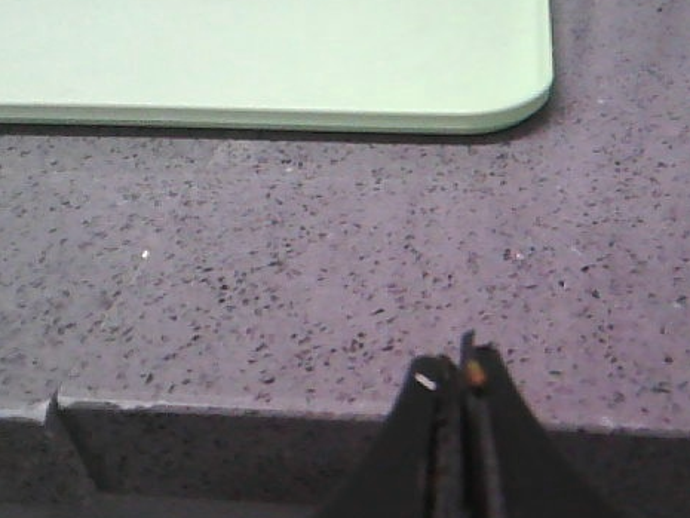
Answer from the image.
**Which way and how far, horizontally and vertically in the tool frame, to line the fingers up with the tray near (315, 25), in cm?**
7.0cm left and 2.8cm up

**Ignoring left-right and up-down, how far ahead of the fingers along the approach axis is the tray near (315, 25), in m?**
around 0.280m

